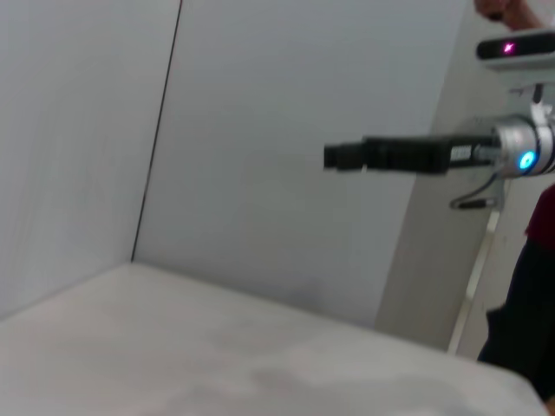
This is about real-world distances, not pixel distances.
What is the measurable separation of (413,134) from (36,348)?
55.8 cm

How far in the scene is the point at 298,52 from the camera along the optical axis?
0.774 metres

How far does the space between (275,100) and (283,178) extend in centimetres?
11.8

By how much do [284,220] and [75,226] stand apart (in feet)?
1.009

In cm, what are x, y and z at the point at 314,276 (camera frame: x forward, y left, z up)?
(82.2, -6.6, -10.2)

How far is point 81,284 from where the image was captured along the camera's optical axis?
701 mm

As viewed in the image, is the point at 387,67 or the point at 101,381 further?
the point at 387,67

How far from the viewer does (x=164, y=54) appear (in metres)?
0.774

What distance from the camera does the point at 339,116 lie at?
2.558ft

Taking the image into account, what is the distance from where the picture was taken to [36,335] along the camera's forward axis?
1.890ft

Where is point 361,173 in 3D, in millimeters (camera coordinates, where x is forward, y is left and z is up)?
(791, -134, 55)

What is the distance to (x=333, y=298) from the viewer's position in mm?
823

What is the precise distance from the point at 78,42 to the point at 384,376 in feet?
1.732

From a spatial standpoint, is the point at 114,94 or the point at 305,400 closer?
the point at 305,400

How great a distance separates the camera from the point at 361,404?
584 millimetres

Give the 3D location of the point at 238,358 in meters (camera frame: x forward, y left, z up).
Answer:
(0.628, 0.040, -0.176)

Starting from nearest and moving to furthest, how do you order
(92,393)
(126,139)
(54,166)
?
(92,393)
(54,166)
(126,139)

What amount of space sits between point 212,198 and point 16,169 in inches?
13.70

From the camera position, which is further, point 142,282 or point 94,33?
point 142,282

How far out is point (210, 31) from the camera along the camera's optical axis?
31.01 inches

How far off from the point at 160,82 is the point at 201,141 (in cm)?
10.4

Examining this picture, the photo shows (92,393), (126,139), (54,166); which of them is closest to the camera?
(92,393)

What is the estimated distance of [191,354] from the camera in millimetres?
611
